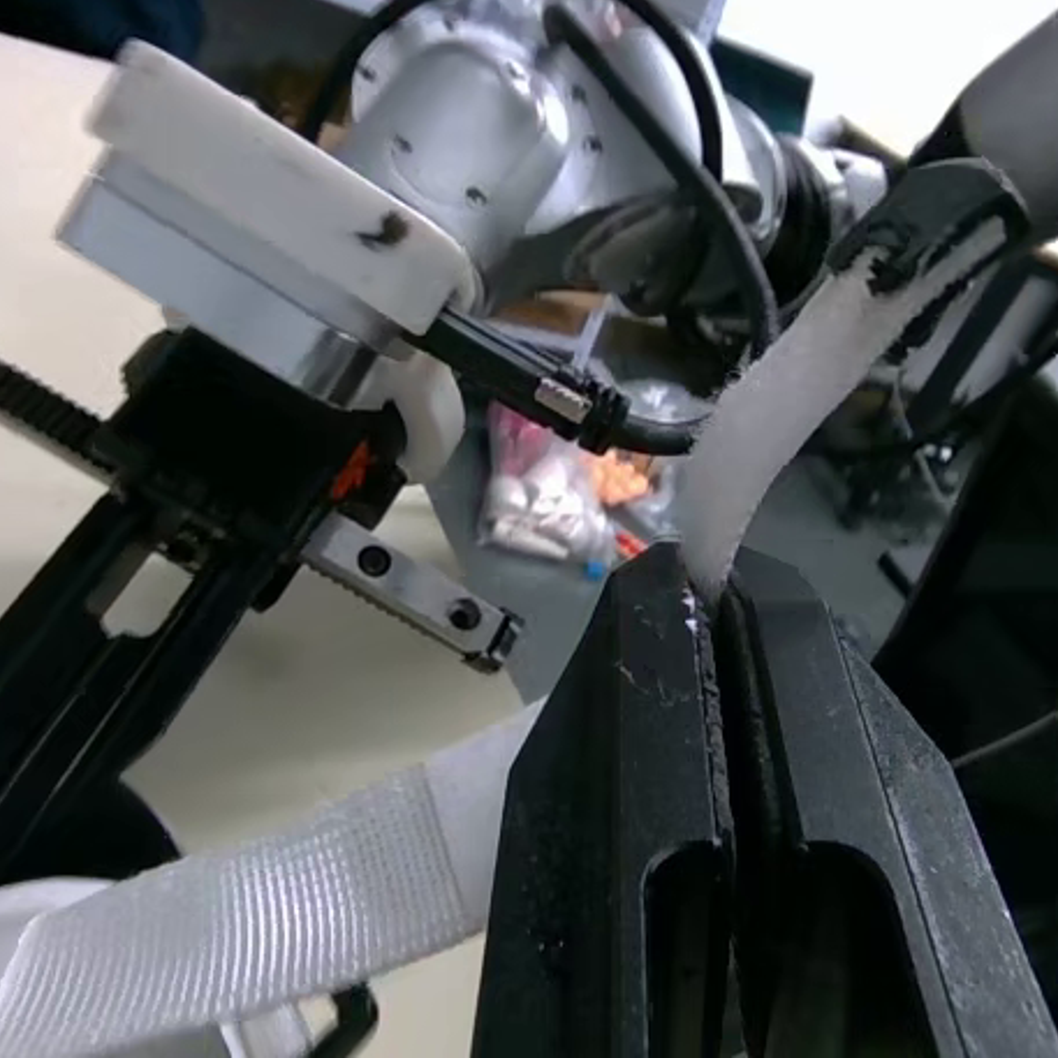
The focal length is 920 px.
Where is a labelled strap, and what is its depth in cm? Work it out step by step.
Location: (371, 885)
Opposite edges: (240, 846), (305, 997)
Size in pixels = sqrt((305 - 240)**2 + (997 - 846)**2) = 164 px
True size ~ 1.8 cm
Distance from the camera = focal length * true size / size in pixels = 920 * 1.8 / 164 = 10.1 cm
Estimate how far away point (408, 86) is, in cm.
19.6
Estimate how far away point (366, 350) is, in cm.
14.6
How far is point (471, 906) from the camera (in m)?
0.089
